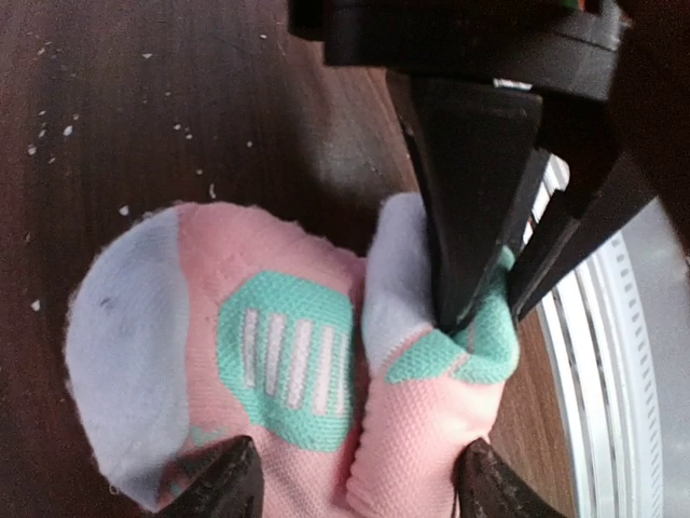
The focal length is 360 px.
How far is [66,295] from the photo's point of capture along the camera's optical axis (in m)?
0.09

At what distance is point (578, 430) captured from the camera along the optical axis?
0.16 meters

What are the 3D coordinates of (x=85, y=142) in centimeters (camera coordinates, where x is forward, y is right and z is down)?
(9.7, -9.3, -4.4)

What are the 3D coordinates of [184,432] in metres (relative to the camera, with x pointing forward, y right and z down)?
(0.083, -0.045, 0.043)

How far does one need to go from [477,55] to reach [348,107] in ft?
0.36

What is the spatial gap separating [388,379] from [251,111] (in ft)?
0.35

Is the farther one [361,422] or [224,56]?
[224,56]

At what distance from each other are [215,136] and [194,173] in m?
0.02

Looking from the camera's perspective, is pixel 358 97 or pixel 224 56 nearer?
pixel 224 56

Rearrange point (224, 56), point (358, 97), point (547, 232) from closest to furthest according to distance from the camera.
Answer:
point (547, 232) → point (224, 56) → point (358, 97)

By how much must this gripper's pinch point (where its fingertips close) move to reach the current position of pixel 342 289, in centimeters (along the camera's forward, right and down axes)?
(0.4, -0.4, -4.8)

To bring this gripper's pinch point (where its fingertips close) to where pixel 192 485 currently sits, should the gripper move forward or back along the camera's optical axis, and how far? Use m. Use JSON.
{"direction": "back", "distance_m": 0.028}

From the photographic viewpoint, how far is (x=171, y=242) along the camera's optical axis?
93 mm

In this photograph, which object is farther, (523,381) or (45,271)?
(523,381)

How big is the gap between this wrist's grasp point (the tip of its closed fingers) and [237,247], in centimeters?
6.7

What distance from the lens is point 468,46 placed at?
44 mm

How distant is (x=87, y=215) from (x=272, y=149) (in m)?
0.07

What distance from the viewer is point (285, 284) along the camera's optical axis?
3.64 inches

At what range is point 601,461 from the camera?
165 millimetres

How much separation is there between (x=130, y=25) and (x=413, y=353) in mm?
169

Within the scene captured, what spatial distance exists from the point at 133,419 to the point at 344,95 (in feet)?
0.47

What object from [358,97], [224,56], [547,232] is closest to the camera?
[547,232]

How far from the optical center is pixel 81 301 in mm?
84

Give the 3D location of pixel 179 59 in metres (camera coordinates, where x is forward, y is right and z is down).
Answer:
(0.118, -0.070, -0.084)

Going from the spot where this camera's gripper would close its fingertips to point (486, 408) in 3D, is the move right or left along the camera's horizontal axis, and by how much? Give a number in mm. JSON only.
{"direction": "right", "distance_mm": 33}

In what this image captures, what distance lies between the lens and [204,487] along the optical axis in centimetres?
6.5

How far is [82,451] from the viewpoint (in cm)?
7.7
